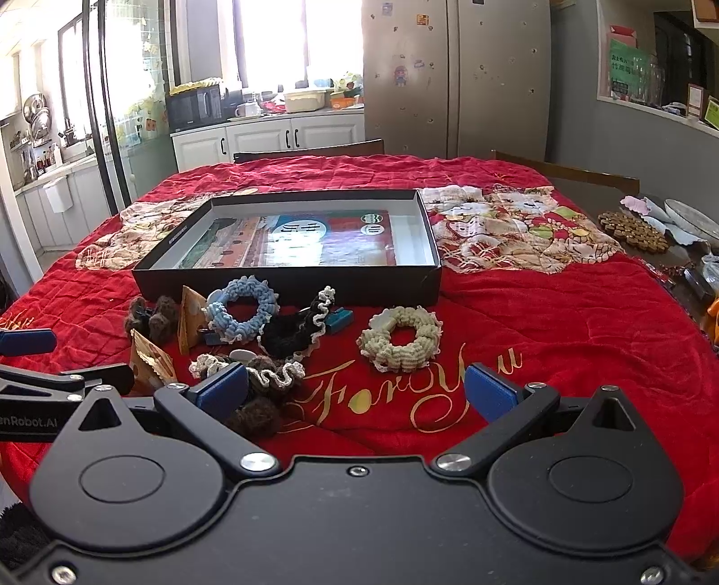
[request] Say which is nearer to the lens: the surface at (135, 222) or the surface at (147, 123).
[reply] the surface at (135, 222)
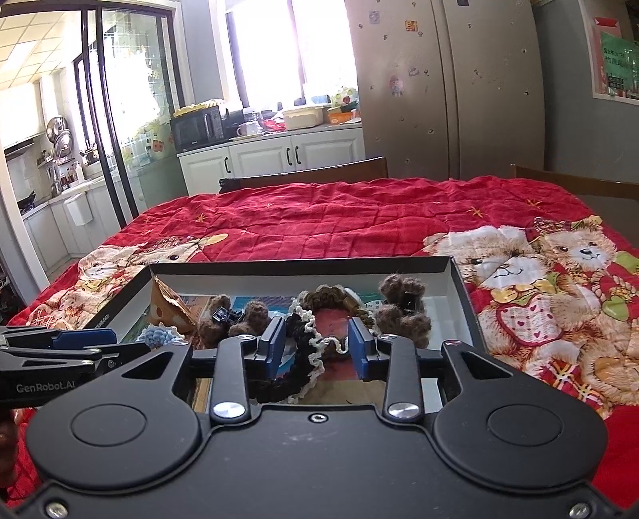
[request] Say which is nearer to the lens: the surface at (122, 79) or the surface at (90, 365).
[reply] the surface at (90, 365)
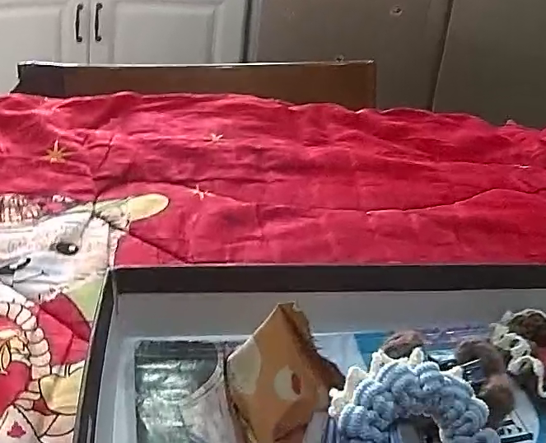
[request] Say which is nearer to the lens: the surface at (531, 178) or the surface at (62, 207).
[reply] the surface at (62, 207)
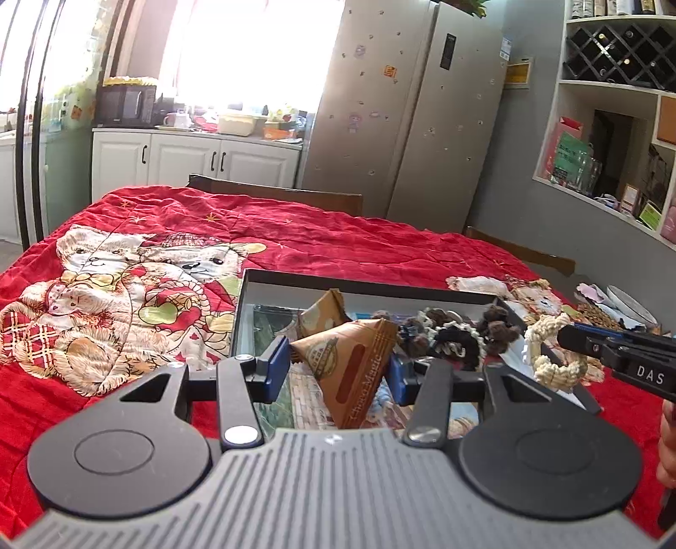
[request] Say which is nearer to the lens: the surface at (220, 45) or the surface at (425, 381).
[reply] the surface at (425, 381)
